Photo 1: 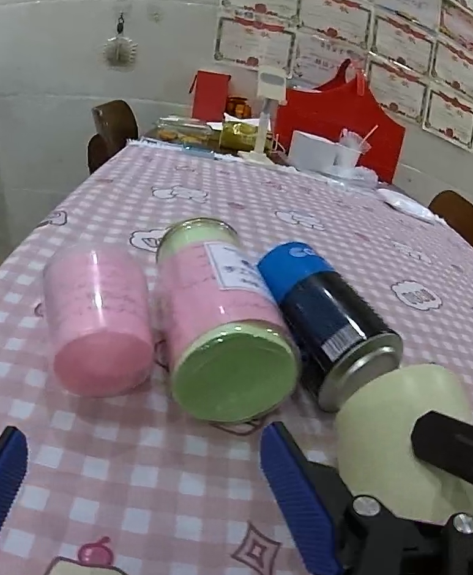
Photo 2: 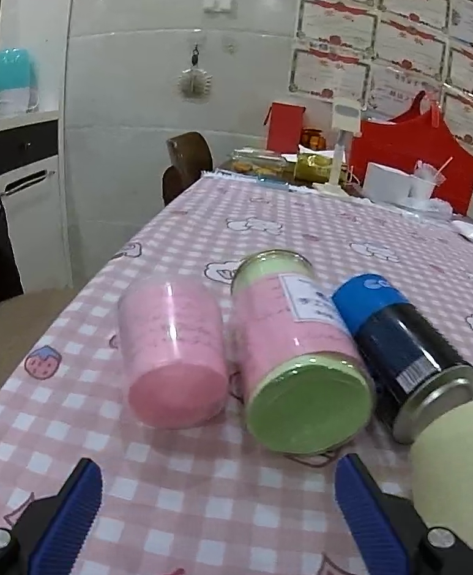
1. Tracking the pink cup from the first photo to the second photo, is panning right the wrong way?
no
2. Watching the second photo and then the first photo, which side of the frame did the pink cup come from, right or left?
right
